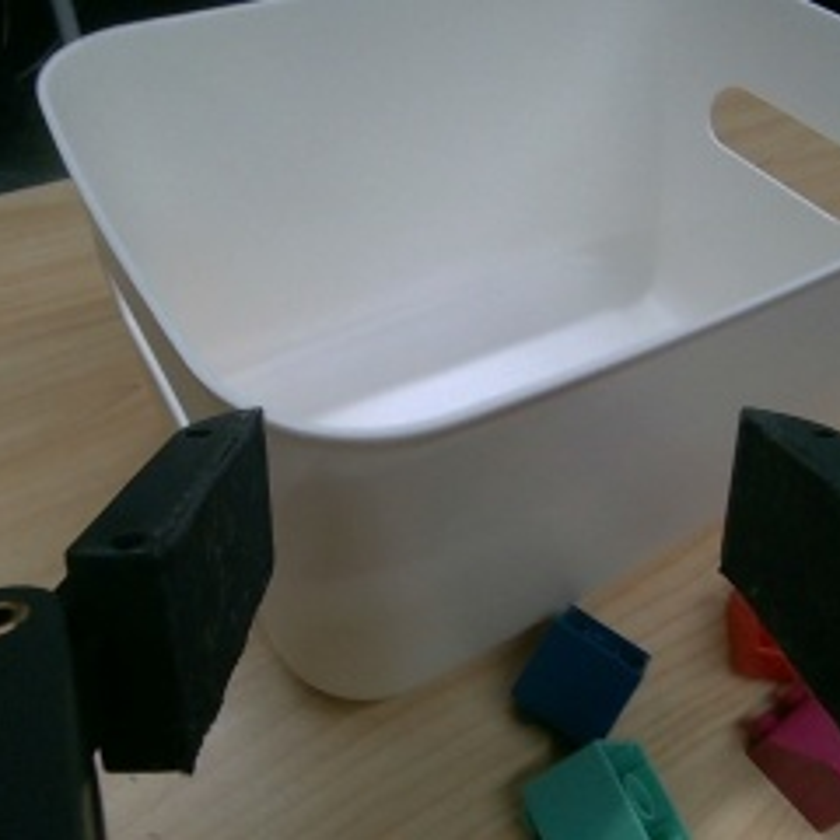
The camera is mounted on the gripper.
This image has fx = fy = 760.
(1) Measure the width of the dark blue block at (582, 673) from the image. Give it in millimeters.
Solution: 30 millimeters.
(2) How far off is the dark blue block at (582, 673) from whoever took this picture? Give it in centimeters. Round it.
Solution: 23 centimeters.
